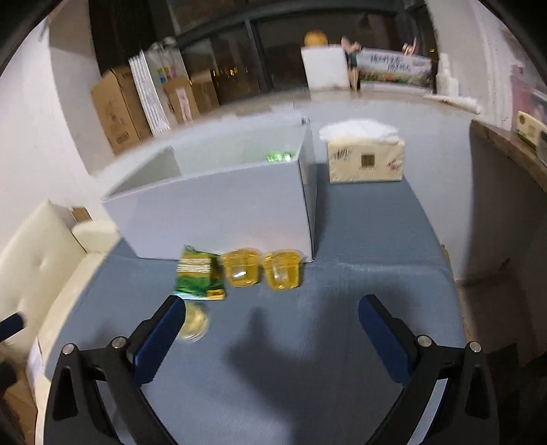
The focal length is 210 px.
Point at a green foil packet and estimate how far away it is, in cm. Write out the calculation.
Pixel: (199, 274)
Edge pixels: (200, 299), (201, 251)
Apparent size = sqrt((201 - 200)^2 + (299 - 251)^2) = 48 px
True size ≈ 5.5 cm
Distance from the camera = focal length * true size / apparent size = 210 * 5.5 / 48 = 24.1 cm
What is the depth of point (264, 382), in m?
0.145
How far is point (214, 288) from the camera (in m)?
0.224
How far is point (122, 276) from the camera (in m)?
0.285
